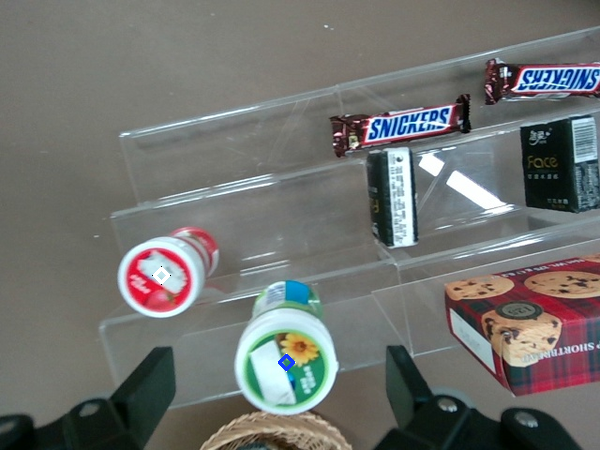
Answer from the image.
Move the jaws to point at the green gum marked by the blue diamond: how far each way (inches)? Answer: right: 0, down: 1
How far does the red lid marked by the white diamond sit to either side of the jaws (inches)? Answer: left: 3
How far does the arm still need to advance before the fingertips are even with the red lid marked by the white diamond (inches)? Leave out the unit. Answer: 4
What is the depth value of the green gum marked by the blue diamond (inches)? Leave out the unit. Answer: 7
